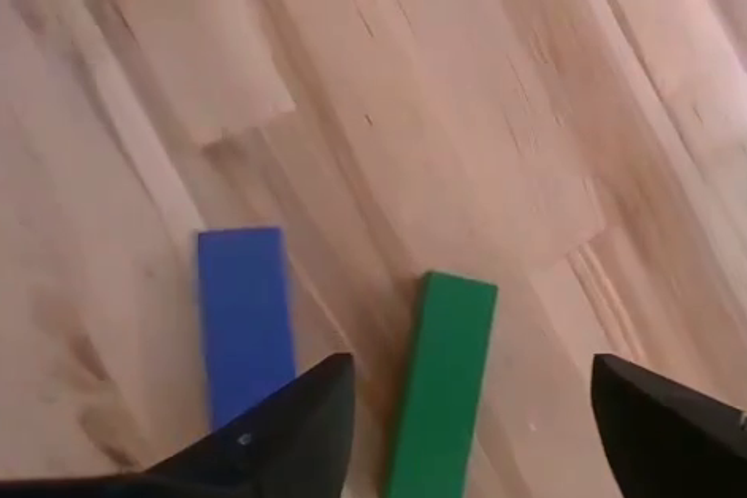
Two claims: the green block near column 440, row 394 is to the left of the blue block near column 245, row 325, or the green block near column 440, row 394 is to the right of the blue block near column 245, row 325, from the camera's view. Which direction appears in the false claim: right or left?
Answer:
Left.
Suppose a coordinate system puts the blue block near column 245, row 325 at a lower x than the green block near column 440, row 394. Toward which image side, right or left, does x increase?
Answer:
Right.
